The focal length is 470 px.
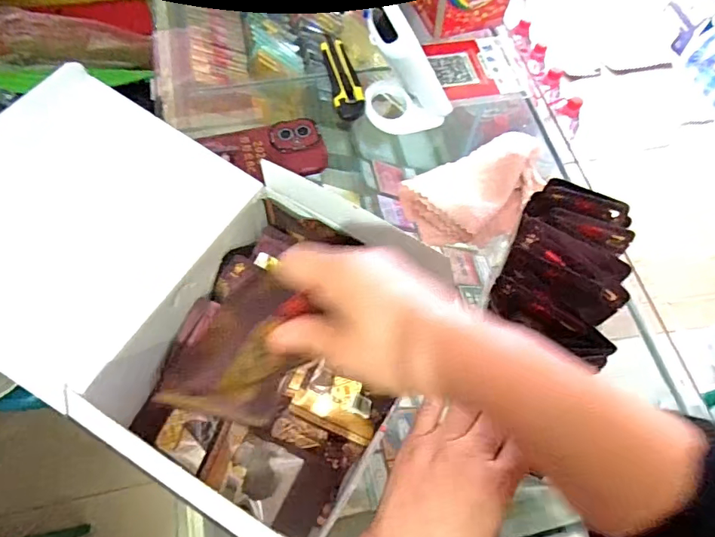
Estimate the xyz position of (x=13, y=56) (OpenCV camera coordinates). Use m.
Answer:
(-0.786, -0.485, 1.081)

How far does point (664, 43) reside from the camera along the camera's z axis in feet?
6.785

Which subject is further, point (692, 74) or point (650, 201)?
point (650, 201)

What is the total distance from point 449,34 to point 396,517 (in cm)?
63.3

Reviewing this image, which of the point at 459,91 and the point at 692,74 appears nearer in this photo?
the point at 459,91

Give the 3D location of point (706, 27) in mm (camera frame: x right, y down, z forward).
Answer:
(1351, -933, 1833)

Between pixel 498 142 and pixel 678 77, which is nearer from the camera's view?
pixel 498 142

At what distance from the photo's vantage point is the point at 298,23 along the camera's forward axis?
0.860 meters

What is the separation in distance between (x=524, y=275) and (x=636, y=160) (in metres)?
2.245

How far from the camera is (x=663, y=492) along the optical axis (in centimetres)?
22.2

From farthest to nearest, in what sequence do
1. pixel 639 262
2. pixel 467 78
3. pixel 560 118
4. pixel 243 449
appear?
pixel 639 262 > pixel 560 118 > pixel 467 78 > pixel 243 449

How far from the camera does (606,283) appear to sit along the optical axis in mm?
404

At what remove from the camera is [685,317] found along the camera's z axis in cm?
168.2

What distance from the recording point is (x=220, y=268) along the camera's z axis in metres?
0.435

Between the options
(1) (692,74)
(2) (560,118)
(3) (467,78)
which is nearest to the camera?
(3) (467,78)

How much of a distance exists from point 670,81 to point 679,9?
27.4cm

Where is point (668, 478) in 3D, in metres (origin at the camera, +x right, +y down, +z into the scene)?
(0.145, 0.098, 0.220)

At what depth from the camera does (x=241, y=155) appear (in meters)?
0.569

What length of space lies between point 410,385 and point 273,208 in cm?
26.5

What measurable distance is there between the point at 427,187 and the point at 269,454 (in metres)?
0.330

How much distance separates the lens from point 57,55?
3.605 ft

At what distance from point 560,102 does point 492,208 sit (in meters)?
0.614

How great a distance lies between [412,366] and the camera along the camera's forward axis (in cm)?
23.3
